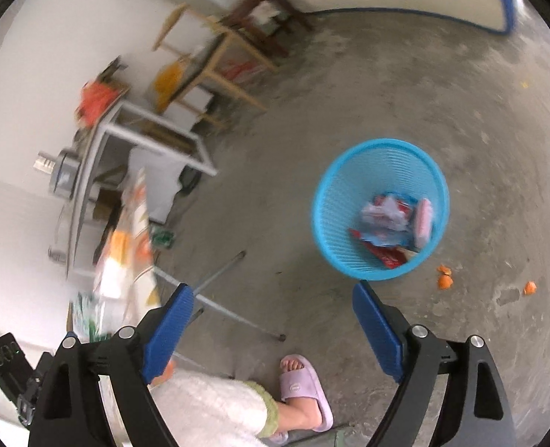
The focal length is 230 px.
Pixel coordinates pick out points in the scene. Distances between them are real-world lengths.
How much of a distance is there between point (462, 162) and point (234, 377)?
1016 mm

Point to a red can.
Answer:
(387,256)

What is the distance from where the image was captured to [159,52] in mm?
1494

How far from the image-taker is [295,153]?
2.715ft

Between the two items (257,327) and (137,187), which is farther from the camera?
(257,327)

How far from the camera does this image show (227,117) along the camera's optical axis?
137.7 centimetres

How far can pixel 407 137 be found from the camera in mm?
527

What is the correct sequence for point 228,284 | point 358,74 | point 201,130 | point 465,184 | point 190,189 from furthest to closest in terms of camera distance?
point 201,130, point 190,189, point 228,284, point 358,74, point 465,184

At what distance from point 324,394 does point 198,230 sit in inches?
39.80

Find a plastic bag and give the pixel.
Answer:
[381,214]

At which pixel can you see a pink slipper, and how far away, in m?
(303, 389), 0.484 m

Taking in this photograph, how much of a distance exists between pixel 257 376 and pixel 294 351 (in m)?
0.200

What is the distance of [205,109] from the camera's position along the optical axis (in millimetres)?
1665

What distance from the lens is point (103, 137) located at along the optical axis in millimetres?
904

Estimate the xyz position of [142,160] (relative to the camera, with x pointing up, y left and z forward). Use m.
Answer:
(0.469, 0.969, 1.442)

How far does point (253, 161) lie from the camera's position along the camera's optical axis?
39.78 inches

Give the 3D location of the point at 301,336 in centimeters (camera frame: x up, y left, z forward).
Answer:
(-32.6, -7.8, 60.6)

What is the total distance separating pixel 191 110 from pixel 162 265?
1085mm

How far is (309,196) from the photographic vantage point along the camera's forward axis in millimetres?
728

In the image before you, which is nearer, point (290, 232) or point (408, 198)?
point (408, 198)
